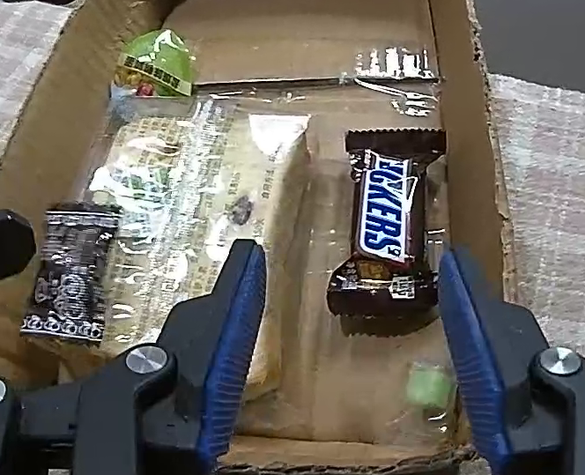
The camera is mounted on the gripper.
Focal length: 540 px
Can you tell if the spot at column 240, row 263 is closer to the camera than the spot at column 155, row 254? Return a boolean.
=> True
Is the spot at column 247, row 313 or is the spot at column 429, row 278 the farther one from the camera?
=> The spot at column 429, row 278.
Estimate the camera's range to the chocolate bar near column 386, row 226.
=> 7.4 in.
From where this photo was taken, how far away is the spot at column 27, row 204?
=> 7.6 in.
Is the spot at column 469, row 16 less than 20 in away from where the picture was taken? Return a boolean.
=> True
